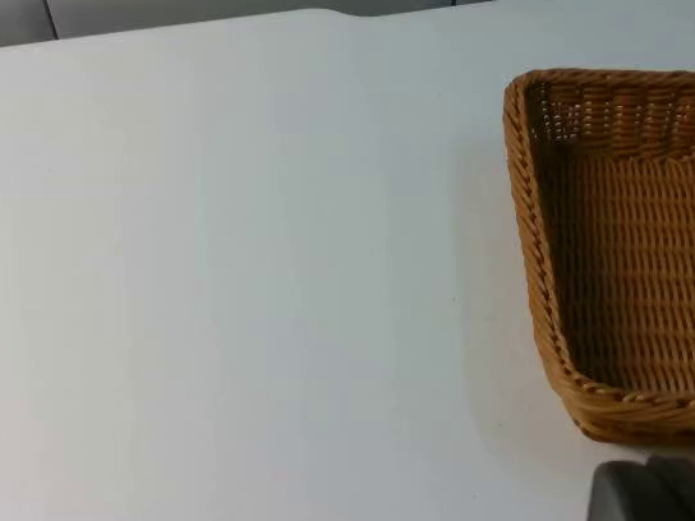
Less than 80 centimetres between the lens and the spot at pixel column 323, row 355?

yes

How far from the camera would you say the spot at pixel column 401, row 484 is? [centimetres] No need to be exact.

About 42 centimetres from the camera.

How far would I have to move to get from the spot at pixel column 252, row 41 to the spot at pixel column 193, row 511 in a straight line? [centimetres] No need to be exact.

Close to 46 centimetres.

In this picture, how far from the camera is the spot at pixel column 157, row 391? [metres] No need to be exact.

Roughly 0.46 metres from the viewpoint.

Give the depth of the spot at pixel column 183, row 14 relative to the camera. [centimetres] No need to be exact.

About 79 centimetres from the camera.

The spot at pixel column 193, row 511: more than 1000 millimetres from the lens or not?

no

